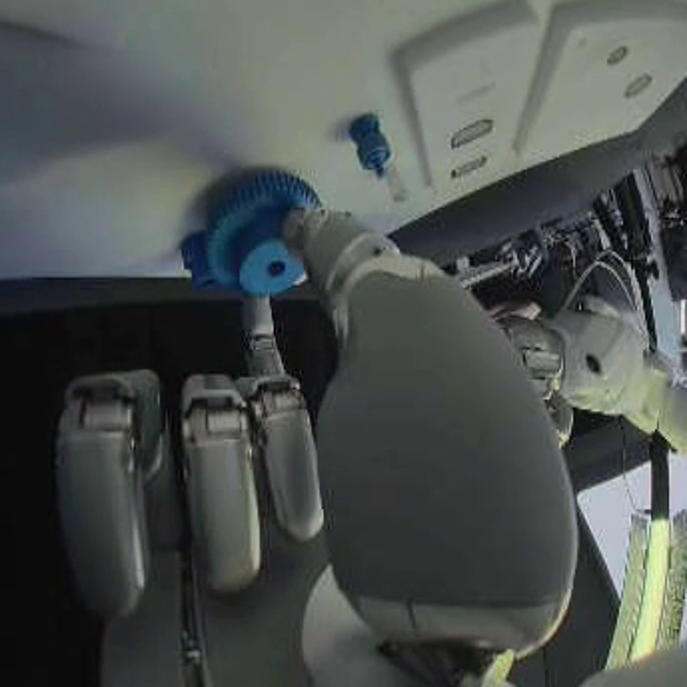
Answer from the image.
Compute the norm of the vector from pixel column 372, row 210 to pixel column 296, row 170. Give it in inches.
3.4

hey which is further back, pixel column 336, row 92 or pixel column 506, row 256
pixel column 506, row 256

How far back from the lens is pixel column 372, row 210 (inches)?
7.5

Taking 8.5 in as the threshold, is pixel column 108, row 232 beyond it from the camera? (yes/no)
No

